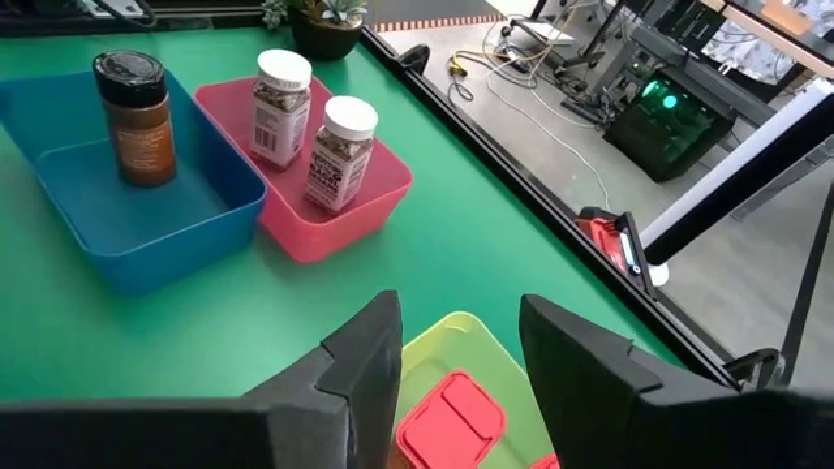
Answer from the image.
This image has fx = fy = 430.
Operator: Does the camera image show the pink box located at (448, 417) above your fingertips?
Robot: No.
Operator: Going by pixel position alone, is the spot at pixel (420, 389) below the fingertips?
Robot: Yes.
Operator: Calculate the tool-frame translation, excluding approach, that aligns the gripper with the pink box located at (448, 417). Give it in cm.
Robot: 0.4 cm right; 13.0 cm down.
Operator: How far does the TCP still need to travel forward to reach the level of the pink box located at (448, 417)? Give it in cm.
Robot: About 9.8 cm.
